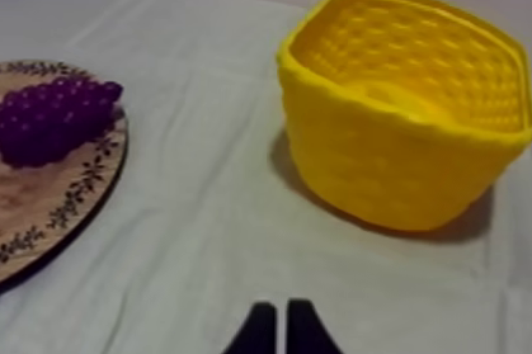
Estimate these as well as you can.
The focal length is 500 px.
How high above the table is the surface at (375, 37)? About 5.8 centimetres.
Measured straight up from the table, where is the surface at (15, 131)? About 3.6 centimetres.
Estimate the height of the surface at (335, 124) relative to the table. About 8.5 centimetres.
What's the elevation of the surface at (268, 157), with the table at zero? About 0.0 centimetres.
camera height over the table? About 26.2 centimetres.
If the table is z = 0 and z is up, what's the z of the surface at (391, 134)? About 9.5 centimetres.
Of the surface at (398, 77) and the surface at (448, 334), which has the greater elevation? The surface at (398, 77).
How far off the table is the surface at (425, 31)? About 7.6 centimetres.
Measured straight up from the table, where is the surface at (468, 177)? About 7.2 centimetres.
